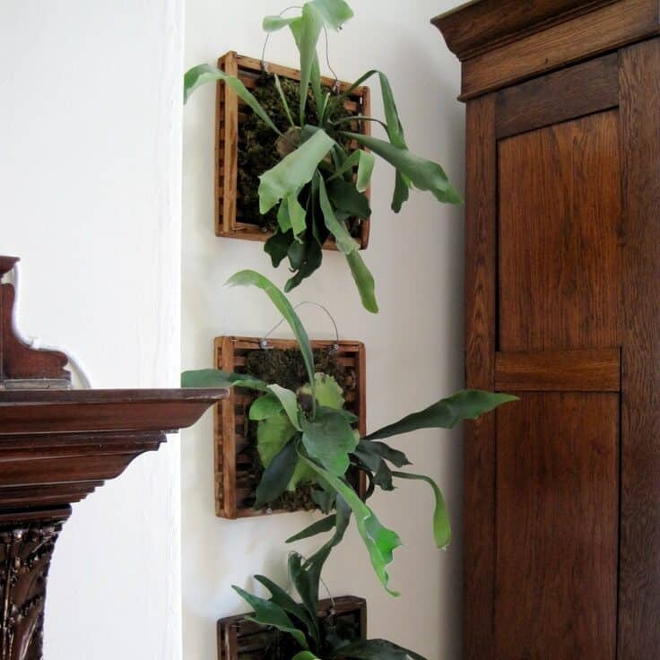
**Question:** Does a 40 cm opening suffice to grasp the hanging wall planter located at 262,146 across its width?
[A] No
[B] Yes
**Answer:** B

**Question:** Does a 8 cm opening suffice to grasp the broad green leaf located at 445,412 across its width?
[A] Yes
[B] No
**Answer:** A

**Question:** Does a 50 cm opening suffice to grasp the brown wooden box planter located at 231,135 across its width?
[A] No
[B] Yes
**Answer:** B

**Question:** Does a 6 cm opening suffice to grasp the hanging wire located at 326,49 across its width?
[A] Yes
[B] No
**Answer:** B

